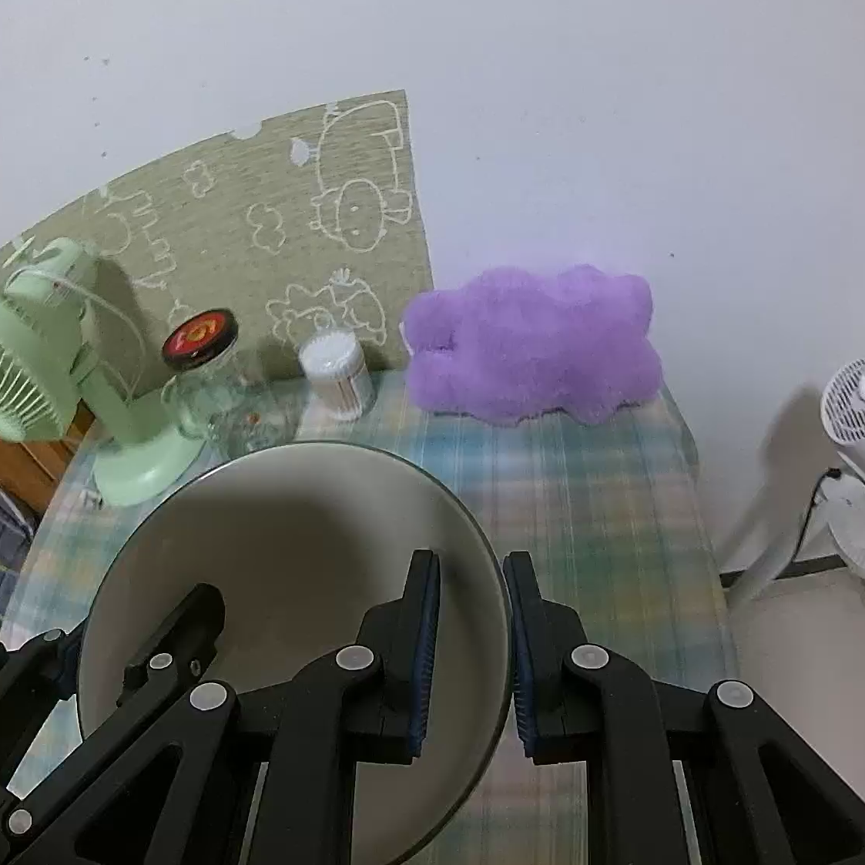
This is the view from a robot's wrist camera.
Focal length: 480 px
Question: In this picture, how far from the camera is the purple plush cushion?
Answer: 382 millimetres

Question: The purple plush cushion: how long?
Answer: 211 millimetres

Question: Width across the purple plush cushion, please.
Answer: 122 millimetres

